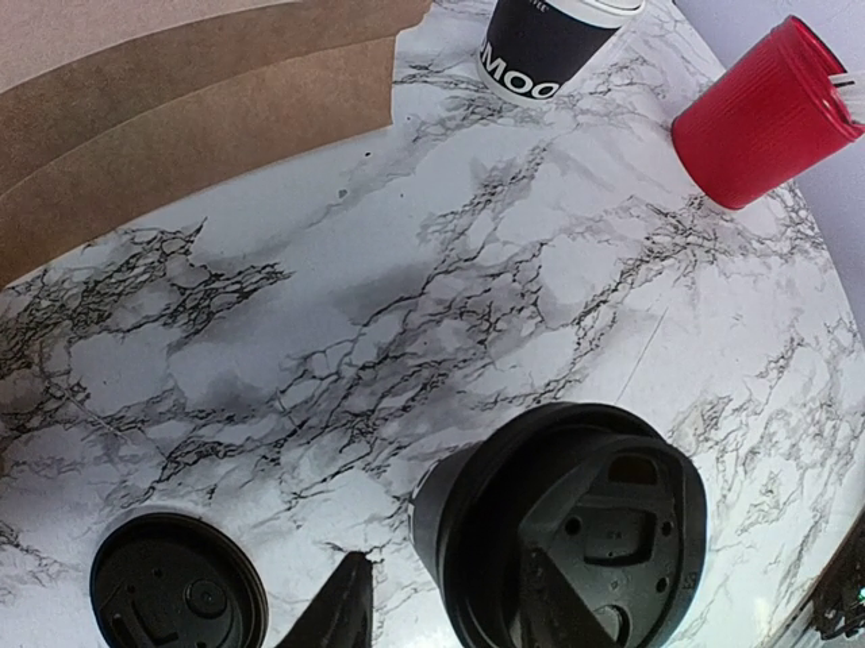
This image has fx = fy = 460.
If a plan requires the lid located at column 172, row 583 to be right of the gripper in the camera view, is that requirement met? no
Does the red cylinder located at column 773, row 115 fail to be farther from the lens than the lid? no
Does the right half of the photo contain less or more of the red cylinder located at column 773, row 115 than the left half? more
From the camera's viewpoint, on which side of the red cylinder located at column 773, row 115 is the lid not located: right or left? right
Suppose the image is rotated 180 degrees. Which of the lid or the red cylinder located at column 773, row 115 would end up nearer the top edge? the lid
